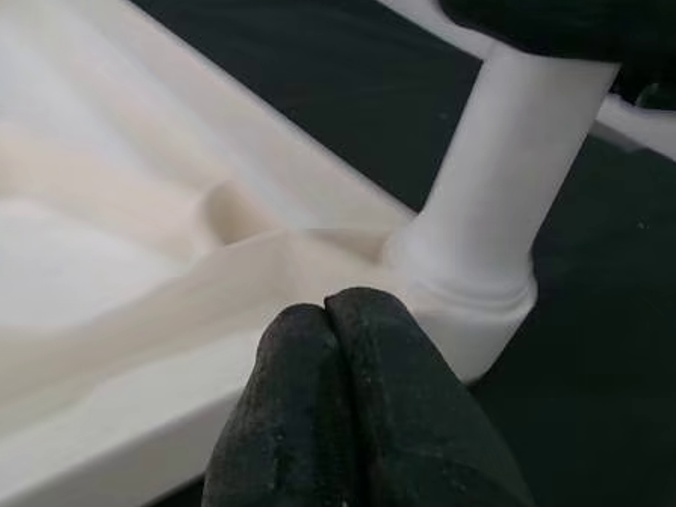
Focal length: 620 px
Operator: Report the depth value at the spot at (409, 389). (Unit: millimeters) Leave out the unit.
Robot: 69
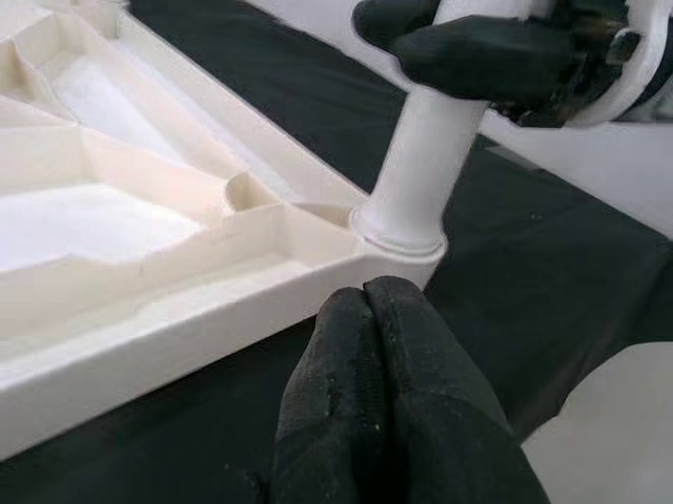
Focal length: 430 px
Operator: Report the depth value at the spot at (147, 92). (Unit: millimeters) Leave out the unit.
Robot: 334
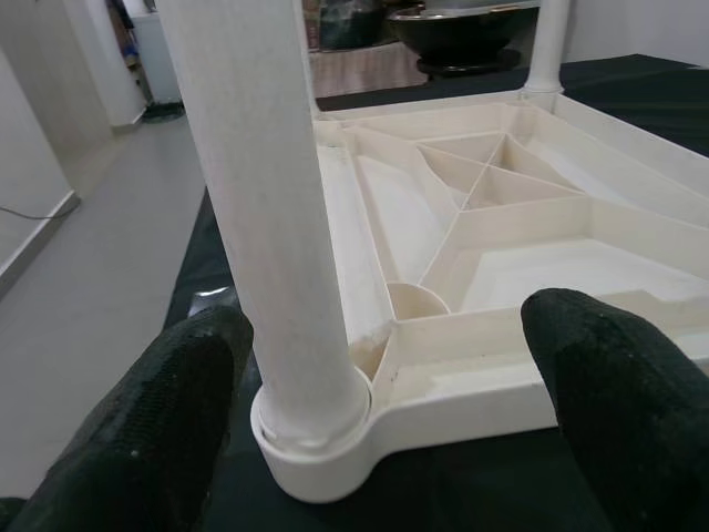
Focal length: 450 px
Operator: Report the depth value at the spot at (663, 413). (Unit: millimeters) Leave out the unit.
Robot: 62
